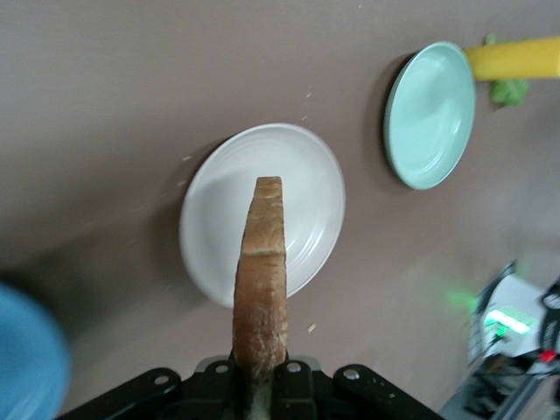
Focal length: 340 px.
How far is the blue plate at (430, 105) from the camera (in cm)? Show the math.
Physical span: about 20.0 cm
Edge pixels: (413, 187), (445, 42)
Apparent span = sqrt((445 - 413)^2 + (187 - 42)^2) = 148 px
Distance = focal length * physical span / apparent span = 340 * 20.0 / 148 = 45.9 cm
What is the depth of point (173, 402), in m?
0.108
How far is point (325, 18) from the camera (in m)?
0.366
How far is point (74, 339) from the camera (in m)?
0.299
